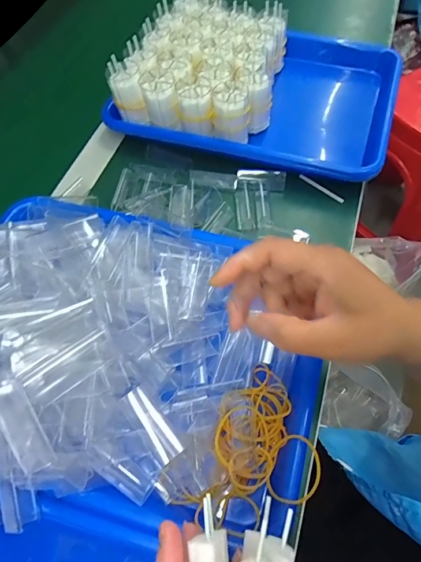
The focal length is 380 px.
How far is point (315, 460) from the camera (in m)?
0.264
